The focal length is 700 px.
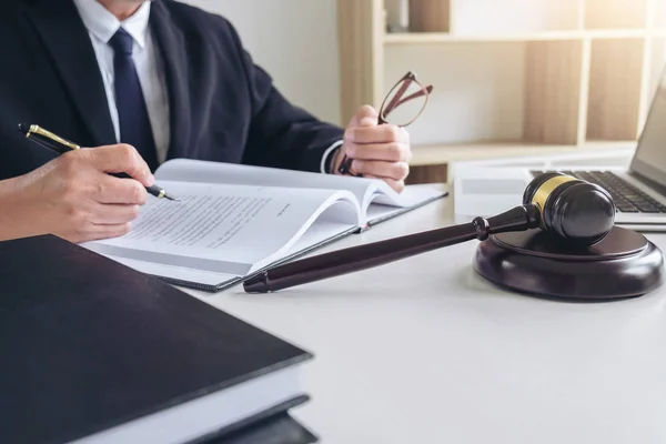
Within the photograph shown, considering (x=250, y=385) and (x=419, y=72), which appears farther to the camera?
(x=419, y=72)

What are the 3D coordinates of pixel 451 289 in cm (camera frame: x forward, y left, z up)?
(64, -11, -6)

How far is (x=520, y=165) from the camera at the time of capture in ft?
7.01

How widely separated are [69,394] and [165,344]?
6 cm

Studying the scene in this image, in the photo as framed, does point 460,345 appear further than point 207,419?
Yes

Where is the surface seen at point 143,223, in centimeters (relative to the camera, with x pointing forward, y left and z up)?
(85, 23, 0)

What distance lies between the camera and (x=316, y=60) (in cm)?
211

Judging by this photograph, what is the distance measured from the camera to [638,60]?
7.06 feet

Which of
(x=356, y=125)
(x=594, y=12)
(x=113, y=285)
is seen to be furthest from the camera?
(x=594, y=12)

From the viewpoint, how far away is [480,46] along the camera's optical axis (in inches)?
89.7

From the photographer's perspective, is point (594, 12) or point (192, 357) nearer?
point (192, 357)

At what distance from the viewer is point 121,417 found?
29 centimetres

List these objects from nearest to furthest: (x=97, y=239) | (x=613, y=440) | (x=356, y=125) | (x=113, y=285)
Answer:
1. (x=613, y=440)
2. (x=113, y=285)
3. (x=97, y=239)
4. (x=356, y=125)

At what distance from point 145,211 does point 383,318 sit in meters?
0.44

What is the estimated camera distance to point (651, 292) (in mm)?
615

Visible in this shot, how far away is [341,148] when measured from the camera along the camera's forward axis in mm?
1253

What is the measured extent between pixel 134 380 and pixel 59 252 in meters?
0.27

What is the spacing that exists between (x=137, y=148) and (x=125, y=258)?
54cm

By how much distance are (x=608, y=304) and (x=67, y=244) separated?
455 mm

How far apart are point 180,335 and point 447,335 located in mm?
233

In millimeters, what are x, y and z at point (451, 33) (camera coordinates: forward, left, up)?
(1940, -329, 524)

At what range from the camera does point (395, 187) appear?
1.10m

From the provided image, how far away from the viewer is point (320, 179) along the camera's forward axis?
960 millimetres
